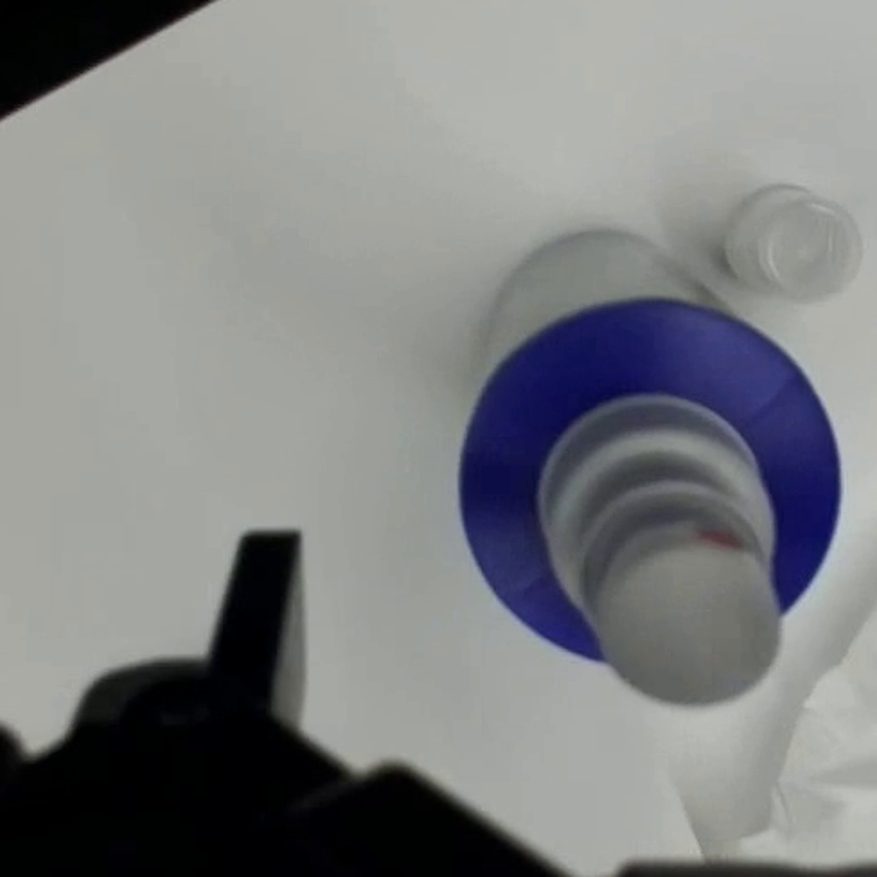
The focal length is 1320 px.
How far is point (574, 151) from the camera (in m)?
0.299
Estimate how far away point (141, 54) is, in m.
0.301
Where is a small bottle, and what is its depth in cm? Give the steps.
Position in the image: (791, 245)
Edge pixels: (732, 222), (858, 264)
Apparent span = √((858 − 732)² + (264 − 222)²) = 133 px
Real span ≈ 2.9 cm
Distance = focal length × real span / apparent span = 1320 × 2.9 / 133 = 28.8 cm
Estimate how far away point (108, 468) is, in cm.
32.5
